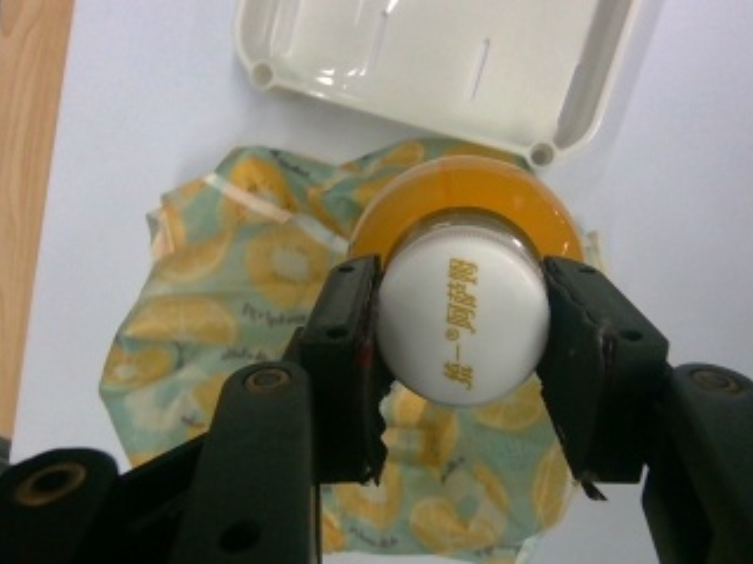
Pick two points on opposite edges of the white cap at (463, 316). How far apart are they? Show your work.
Actual size ≈ 3.3 cm
Edges: (463, 226), (463, 405)
Size in pixels = 405 - 226 = 179 px
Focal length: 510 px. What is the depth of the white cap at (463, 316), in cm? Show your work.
Distance = focal length × actual size / size in pixels = 510 × 3.3 / 179 = 9.4 cm
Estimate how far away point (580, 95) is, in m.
0.29
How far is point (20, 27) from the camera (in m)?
0.36
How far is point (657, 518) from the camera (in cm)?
7.3
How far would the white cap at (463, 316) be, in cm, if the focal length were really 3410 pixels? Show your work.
Distance = focal length × actual size / size in pixels = 3410 × 3.3 / 179 = 62.9 cm
